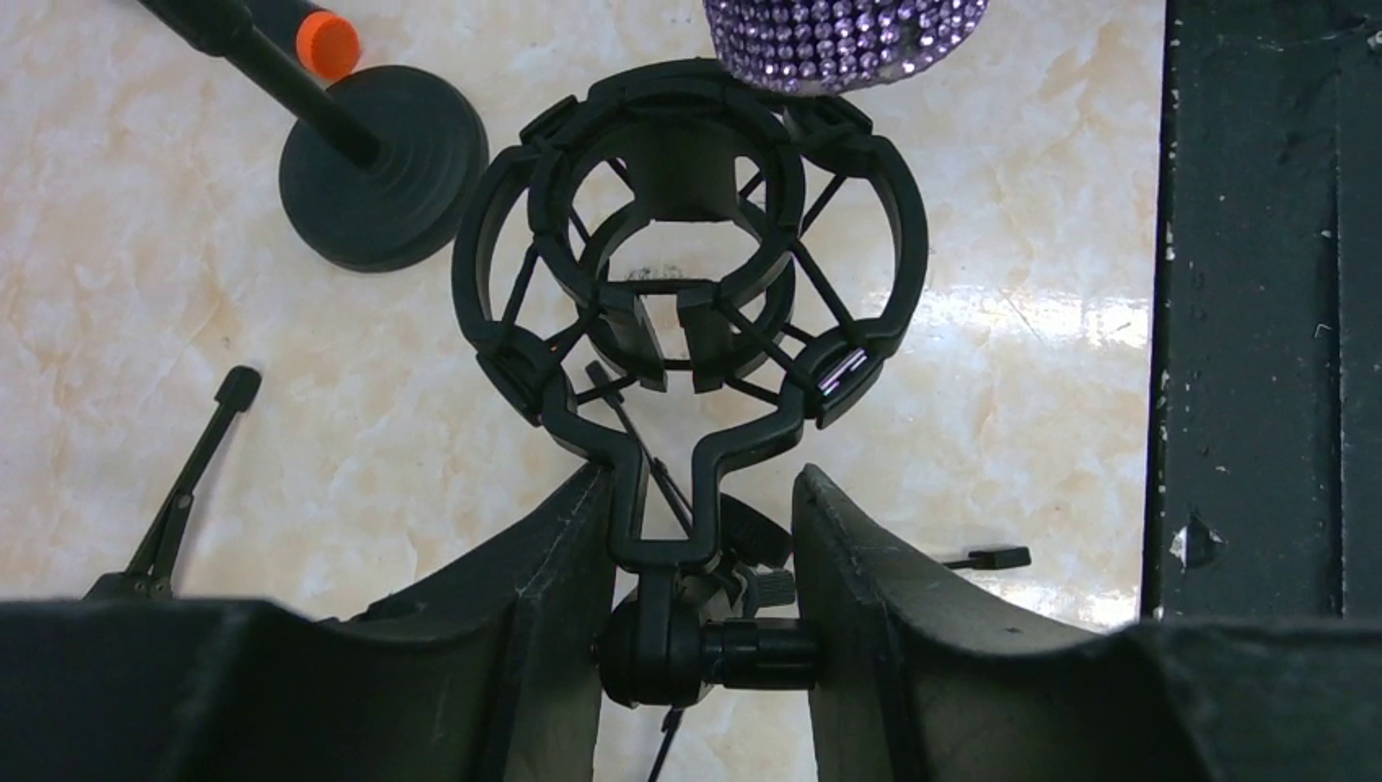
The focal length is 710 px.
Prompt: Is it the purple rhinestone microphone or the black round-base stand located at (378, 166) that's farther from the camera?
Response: the black round-base stand

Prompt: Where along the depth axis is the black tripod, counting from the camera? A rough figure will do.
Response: about 316 mm

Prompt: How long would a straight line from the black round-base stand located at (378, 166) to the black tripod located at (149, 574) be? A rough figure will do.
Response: about 216 mm

